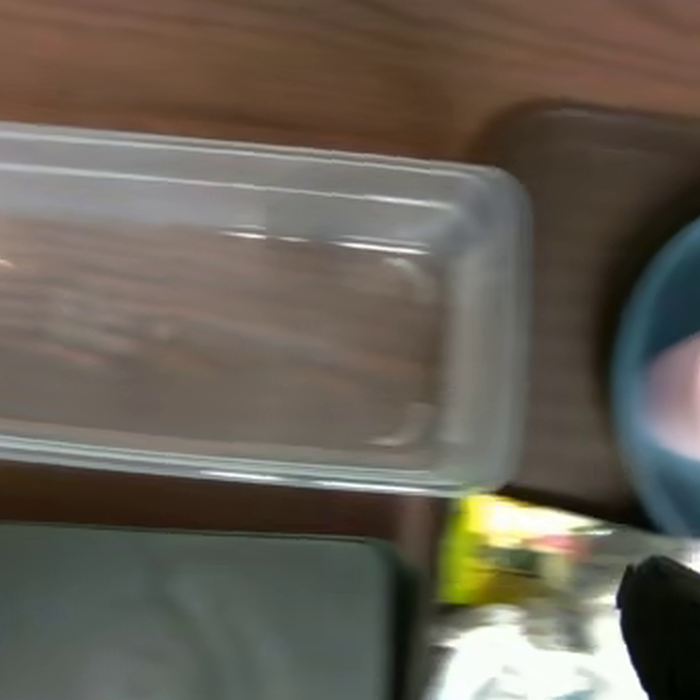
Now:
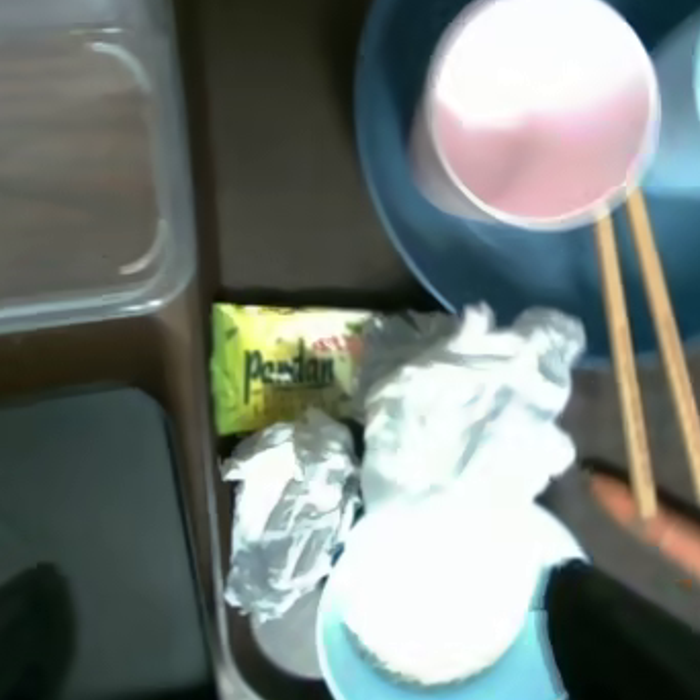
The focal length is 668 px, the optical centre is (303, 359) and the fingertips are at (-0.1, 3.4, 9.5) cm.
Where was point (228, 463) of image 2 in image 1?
[441, 630]
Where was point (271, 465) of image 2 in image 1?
[487, 642]
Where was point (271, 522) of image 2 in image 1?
[477, 696]
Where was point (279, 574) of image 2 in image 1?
out of view
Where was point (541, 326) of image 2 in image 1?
out of view
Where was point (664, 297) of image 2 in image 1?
out of view
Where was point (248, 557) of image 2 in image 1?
out of view
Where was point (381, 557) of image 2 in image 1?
out of view
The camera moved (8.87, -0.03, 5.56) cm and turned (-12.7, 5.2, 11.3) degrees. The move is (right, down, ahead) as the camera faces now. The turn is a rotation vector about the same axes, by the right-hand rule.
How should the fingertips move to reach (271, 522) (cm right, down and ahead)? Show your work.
In image 1: (477, 696)
Lens distortion: small
Corrected for the turn = (477, 696) rotated by (12.7, -5.2, -11.3) degrees = (446, 492)
Parallax in x = 446 - 271 = 175 px
Pixels from centre = 446 - 303 = 143 px
Depth = (focal length * move right - pixels from centre * move ahead) / parallax = (668 * 8.87 - 143 * 5.56) / 175 = (5925.16 - 795.08) / 175 = 5130.08 / 175 = 29.3 cm
Right of the camera = (x - centre x) * depth / focal length = (271 - 303) * 29.3 / 668 = -1.4 cm
Down from the camera = (y - centre y) * depth / focal length = (522 - 359) * 29.3 / 668 = 7.1 cm
Offset = (right, down, depth) - fingertips = (-1.4, 7.1, 29.3) - (-0.1, 3.4, 9.5) = (-1.3, 3.7, 19.8) cm
If I closed now, would that point be between the fingertips? no
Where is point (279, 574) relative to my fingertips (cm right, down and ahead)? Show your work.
In image 1: out of view, so can't triangulate
Depth ≈ 28.2 cm
Right of the camera = (x - centre x) * depth / focal length = (279 - 303) * 28.2 / 668 = -1.0 cm
Down from the camera = (y - centre y) * depth / focal length = (574 - 359) * 28.2 / 668 = 9.1 cm
Offset = (right, down, depth) - fingertips = (-1.0, 9.1, 28.2) - (-0.1, 3.4, 9.5) = (-0.9, 5.7, 18.7) cm
If I closed now, would that point be between the fingertips? no
